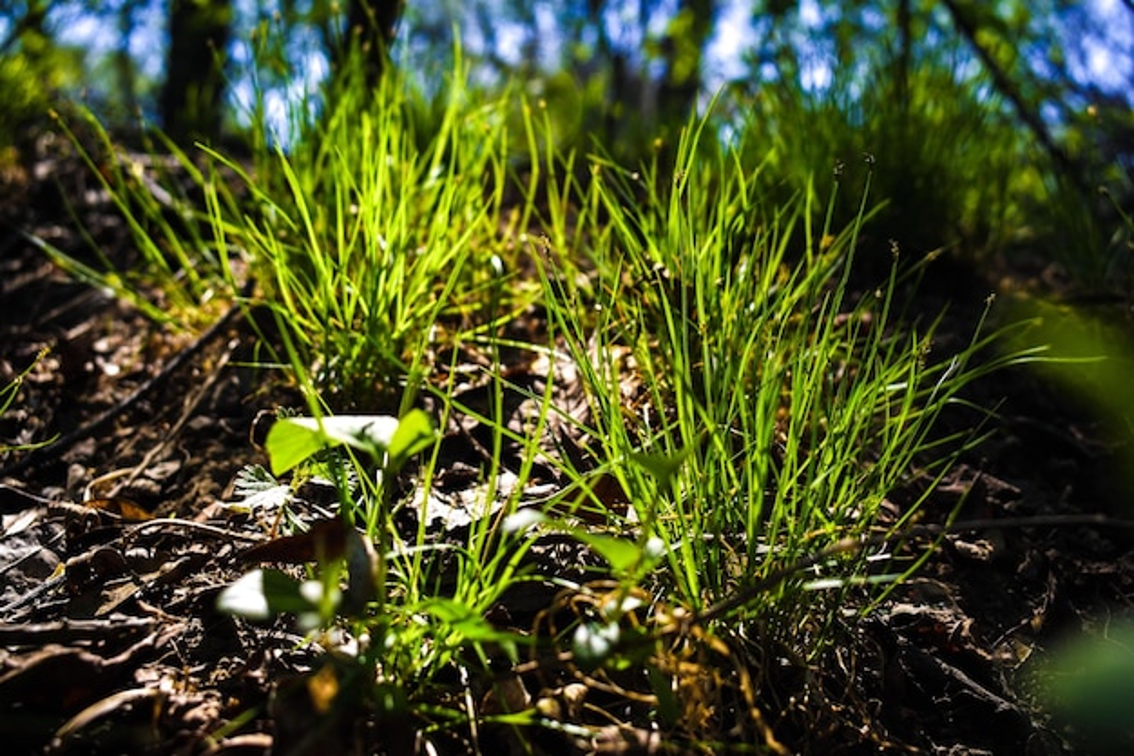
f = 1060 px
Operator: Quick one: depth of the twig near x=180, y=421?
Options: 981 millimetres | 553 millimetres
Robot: 553 millimetres
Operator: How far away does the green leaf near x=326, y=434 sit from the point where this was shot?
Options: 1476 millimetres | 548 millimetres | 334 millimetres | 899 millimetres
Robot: 334 millimetres
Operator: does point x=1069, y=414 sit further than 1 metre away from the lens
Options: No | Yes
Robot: No
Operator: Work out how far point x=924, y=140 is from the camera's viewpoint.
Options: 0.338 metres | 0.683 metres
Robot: 0.683 metres
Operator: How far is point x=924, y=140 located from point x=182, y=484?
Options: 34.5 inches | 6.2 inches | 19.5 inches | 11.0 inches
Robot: 19.5 inches
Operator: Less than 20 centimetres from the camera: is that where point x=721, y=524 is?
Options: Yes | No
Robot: No
